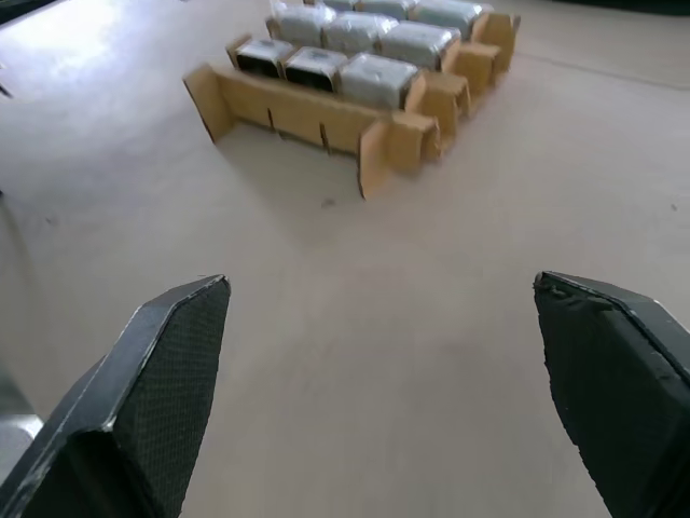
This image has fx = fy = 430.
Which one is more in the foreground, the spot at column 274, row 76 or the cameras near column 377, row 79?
The cameras near column 377, row 79
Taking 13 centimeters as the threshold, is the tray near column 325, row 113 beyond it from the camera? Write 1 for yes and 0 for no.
1
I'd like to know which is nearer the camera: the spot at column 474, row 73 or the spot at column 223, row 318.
The spot at column 223, row 318
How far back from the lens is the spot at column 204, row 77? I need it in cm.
29.9 centimeters
